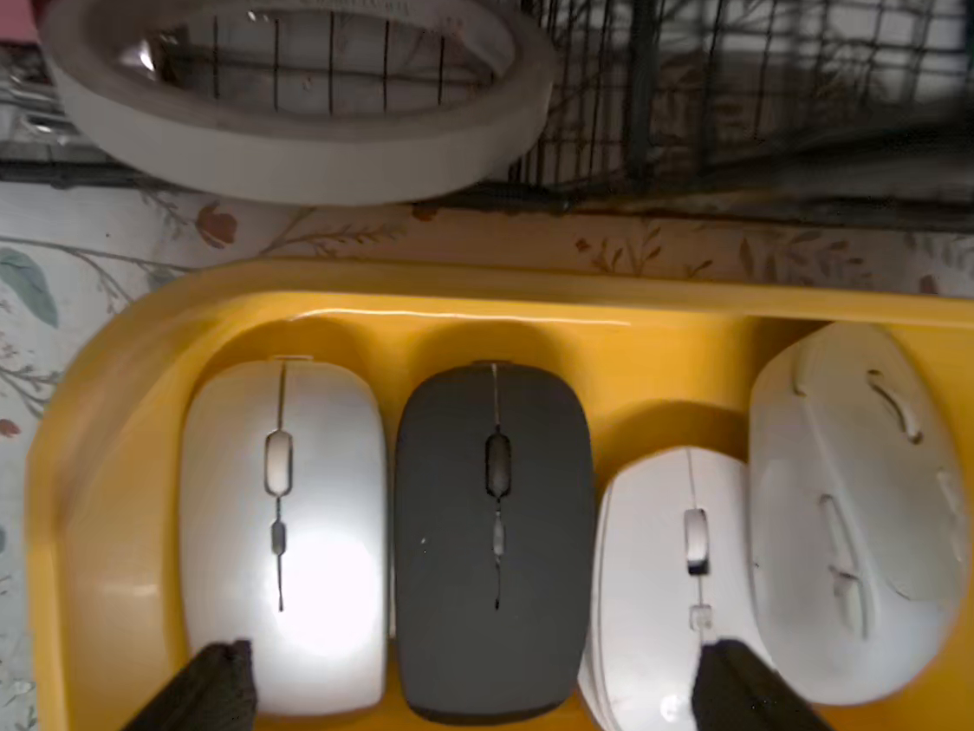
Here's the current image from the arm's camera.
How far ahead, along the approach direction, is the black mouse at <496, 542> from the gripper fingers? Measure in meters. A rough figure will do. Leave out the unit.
0.06
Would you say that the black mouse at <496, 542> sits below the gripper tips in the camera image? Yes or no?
no
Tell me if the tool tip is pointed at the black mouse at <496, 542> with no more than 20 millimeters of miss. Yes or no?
no
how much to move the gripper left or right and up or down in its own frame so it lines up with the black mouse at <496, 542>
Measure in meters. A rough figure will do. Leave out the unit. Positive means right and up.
(0.01, -0.03)
